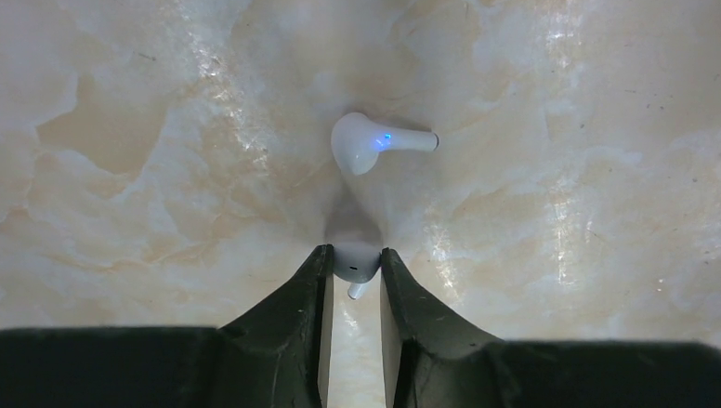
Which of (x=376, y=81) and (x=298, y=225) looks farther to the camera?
(x=298, y=225)

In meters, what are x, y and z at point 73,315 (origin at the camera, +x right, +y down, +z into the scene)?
(-0.130, 0.050, 0.178)

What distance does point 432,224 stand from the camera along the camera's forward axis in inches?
5.82

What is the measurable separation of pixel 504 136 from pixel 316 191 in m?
0.064

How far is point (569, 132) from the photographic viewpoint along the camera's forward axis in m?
0.125

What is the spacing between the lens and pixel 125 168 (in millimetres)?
131

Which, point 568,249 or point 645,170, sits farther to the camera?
point 568,249

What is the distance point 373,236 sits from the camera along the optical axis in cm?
15.1

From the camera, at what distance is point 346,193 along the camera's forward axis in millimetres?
139

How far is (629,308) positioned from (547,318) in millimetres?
36

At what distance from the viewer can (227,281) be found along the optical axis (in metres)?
0.165

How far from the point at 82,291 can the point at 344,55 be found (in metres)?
0.150

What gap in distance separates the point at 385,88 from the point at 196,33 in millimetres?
53

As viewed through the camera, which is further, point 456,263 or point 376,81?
point 456,263

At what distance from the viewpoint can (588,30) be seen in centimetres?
10.7

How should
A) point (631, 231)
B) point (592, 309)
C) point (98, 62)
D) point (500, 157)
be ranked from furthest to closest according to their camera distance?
point (592, 309), point (631, 231), point (500, 157), point (98, 62)

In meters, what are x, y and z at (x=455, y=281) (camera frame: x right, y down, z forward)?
(0.040, 0.032, 0.168)

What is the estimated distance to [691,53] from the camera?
11.1 cm

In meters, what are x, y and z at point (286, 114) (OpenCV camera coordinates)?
(-0.022, -0.027, 0.120)

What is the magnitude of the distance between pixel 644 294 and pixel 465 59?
140mm

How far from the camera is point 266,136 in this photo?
12.4 centimetres

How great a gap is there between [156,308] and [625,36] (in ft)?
0.649

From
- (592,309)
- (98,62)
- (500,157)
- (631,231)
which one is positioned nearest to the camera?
(98,62)
